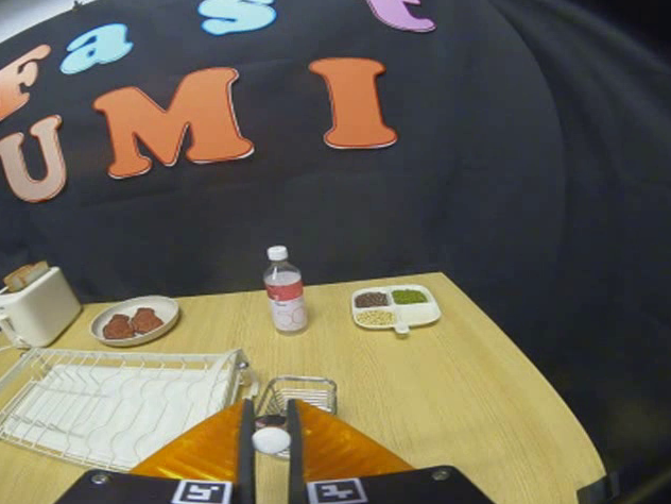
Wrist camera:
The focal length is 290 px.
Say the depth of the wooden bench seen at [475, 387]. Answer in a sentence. The wooden bench seen at [475, 387] sits 0.380 meters from the camera.
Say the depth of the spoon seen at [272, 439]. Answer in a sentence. The spoon seen at [272, 439] sits 0.104 meters from the camera.
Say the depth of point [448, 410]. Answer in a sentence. Point [448, 410] sits 0.346 meters from the camera.
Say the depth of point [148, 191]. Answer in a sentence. Point [148, 191] sits 0.553 meters from the camera.
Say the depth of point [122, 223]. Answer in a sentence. Point [122, 223] sits 0.562 meters from the camera.
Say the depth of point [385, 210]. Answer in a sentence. Point [385, 210] sits 0.683 meters from the camera.
